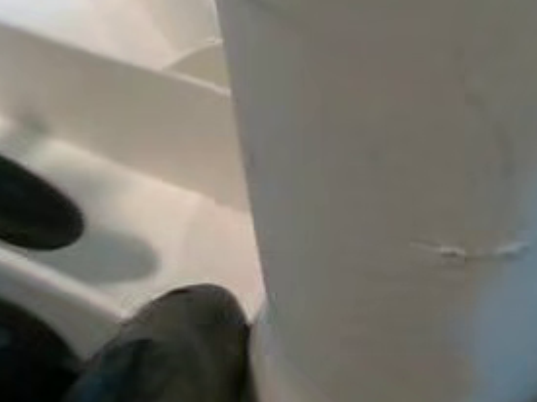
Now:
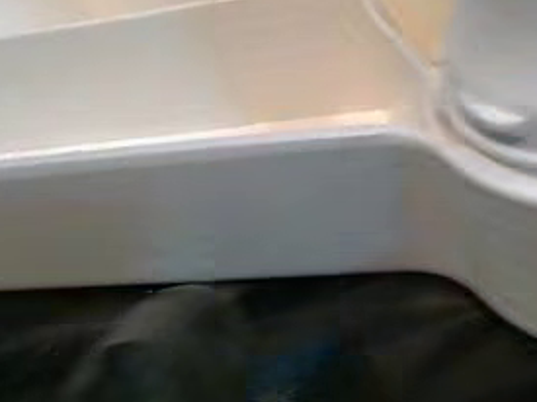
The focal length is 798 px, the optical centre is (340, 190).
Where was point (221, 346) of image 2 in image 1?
on the gripper
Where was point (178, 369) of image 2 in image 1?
on the gripper
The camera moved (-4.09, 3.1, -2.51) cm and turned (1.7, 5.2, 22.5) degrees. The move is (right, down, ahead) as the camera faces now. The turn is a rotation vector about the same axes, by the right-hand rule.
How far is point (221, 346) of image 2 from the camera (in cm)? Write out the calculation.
Match in image 1: it moves with the camera, so can't triangulate
Estimated depth ≈ 9.5 cm
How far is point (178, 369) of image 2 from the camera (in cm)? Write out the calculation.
Match in image 1: it moves with the camera, so can't triangulate
Estimated depth ≈ 7.9 cm
